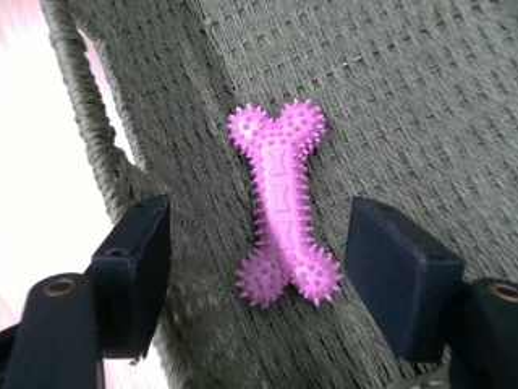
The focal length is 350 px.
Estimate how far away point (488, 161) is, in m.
0.20
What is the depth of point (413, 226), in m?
0.08
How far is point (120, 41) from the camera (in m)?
0.25
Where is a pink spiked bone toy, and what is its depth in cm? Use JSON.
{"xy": [275, 141], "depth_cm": 20.0}
